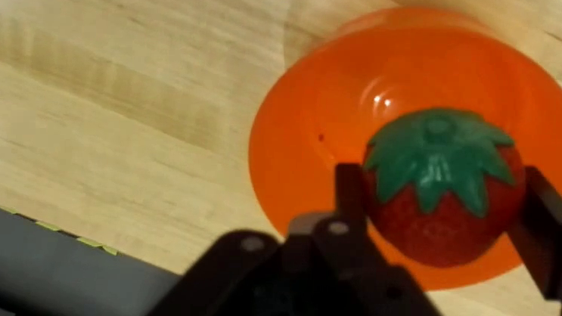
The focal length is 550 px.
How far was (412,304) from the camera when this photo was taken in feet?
0.298

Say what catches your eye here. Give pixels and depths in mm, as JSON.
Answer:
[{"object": "green cap", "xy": [439, 149], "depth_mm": 136}, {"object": "red toy", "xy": [445, 196], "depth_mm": 133}, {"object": "orange bowl", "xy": [301, 149], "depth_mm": 243}]

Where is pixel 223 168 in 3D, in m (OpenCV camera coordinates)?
(-0.029, 0.005, 0.289)

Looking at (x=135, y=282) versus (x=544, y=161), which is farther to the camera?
(x=135, y=282)

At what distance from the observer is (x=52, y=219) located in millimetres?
344

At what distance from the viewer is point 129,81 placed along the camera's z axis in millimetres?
267

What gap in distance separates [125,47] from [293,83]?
0.090 meters

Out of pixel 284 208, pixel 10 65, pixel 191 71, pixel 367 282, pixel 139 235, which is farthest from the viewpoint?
pixel 139 235

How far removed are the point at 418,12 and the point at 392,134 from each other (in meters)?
0.077

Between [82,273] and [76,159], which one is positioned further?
[82,273]

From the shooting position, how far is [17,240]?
74.17 inches

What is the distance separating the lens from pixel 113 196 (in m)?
0.320

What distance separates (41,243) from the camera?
187.2 centimetres

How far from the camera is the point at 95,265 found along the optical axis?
1891 millimetres

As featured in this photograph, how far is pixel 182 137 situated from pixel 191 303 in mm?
188

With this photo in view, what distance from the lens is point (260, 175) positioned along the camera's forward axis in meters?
0.219

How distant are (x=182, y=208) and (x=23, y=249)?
70.34 inches

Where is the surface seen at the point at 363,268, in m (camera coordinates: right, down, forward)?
(0.015, 0.020, 0.102)
